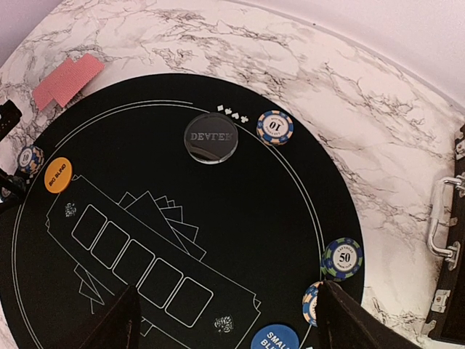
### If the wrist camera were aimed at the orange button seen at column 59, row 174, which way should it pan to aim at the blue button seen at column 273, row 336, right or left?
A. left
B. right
B.

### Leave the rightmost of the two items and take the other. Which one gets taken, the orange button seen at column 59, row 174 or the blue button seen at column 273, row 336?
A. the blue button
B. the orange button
B.

